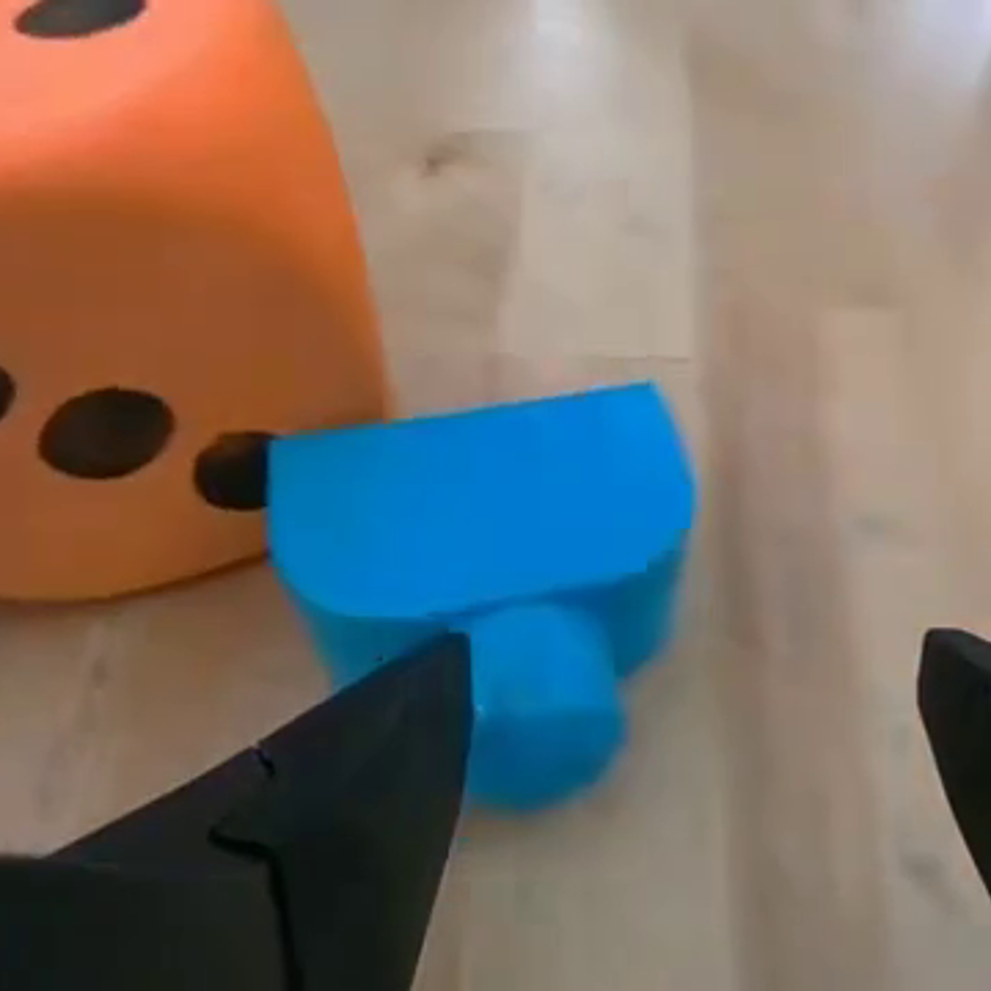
### If this image had been mistakenly mirrored left-to-right, on which side of the blue block at <488, 521> would the orange block at <48, 293> appear, left or right?
right

### From the camera's view, which of right or left makes the statement 'the blue block at <488, 521> lies to the ___ of the orange block at <48, 293>' untrue?
left

### In a Cartesian frame with y pointing up over the image, would subtracting the y of the orange block at <48, 293> from the y of the blue block at <488, 521> give a negative or positive number?
negative

